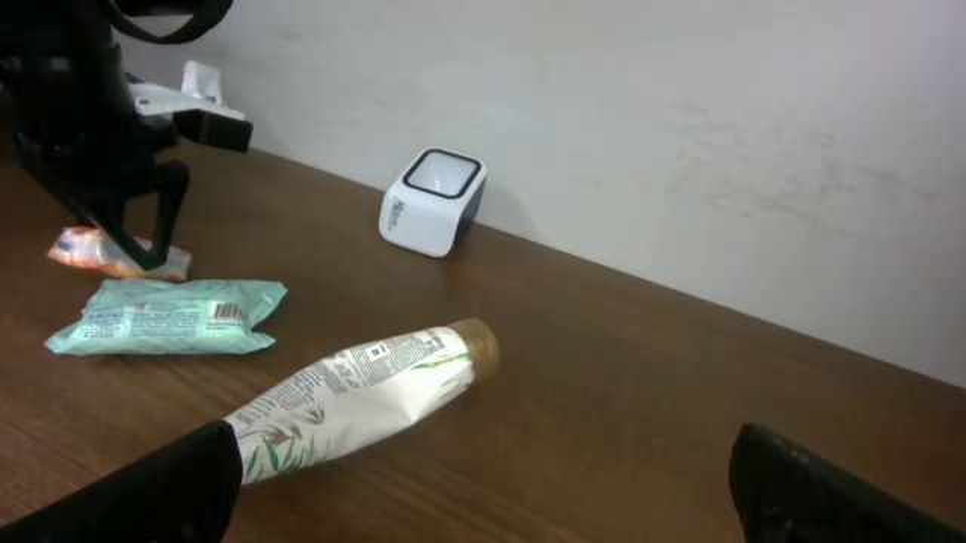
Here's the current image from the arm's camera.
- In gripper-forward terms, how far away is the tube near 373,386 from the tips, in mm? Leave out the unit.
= 173
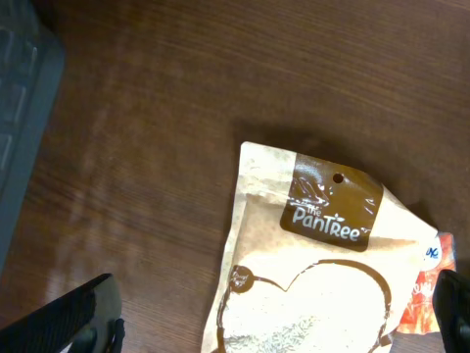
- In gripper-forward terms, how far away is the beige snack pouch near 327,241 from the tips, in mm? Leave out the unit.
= 128
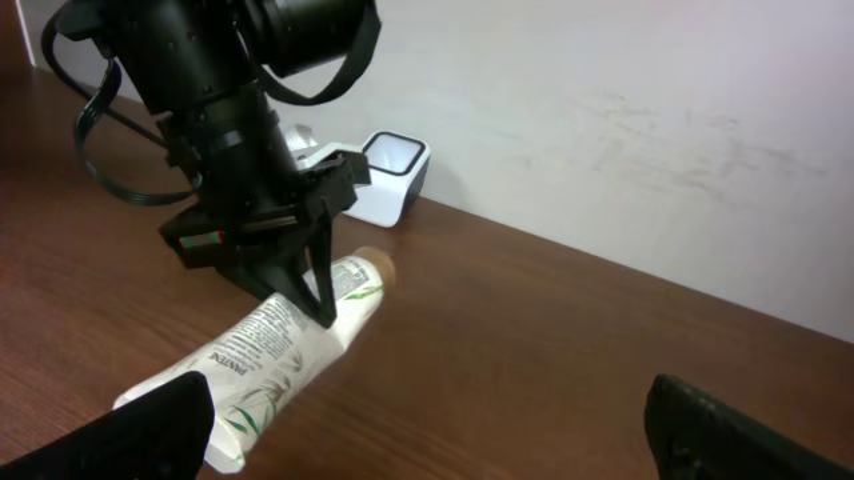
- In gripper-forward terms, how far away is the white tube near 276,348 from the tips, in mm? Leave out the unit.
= 122
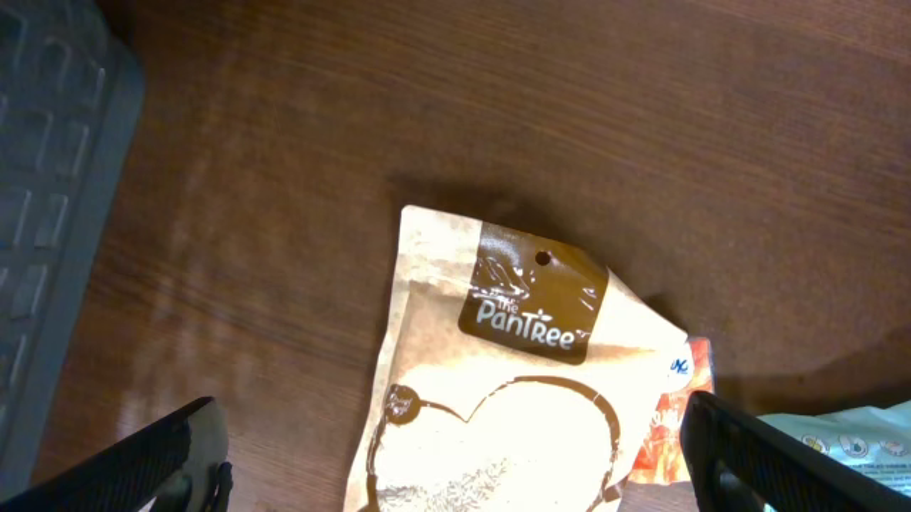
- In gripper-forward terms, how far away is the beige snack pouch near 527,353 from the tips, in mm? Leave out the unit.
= 127
